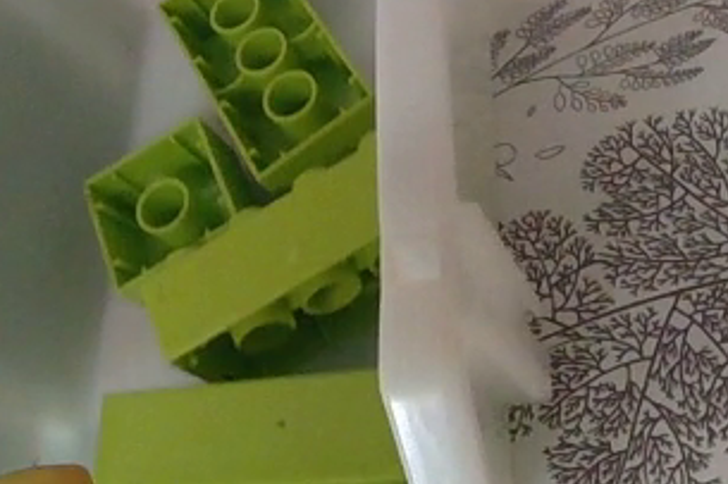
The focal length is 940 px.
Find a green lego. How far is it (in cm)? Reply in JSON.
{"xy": [297, 108], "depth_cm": 21.5}
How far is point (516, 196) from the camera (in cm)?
21.0
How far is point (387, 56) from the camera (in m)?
0.140
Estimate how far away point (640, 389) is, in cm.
18.4
